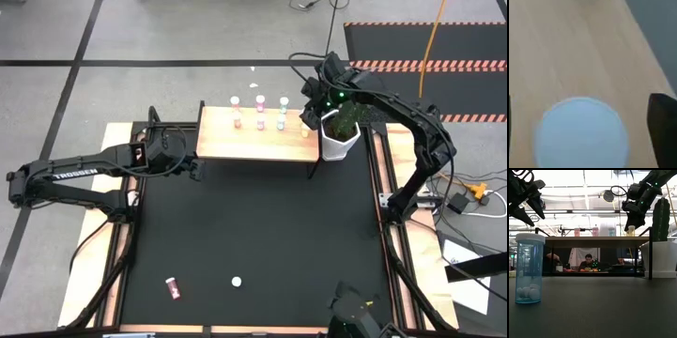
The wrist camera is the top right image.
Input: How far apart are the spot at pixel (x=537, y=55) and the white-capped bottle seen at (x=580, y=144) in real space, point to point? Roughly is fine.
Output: 3 in.
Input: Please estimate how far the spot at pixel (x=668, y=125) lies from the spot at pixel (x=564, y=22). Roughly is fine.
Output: 3 in.
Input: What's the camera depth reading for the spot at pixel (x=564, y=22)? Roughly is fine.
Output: 7 in.
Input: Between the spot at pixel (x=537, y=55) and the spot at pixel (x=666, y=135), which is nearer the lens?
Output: The spot at pixel (x=666, y=135).
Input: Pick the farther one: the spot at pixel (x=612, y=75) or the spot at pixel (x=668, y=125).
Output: The spot at pixel (x=612, y=75).
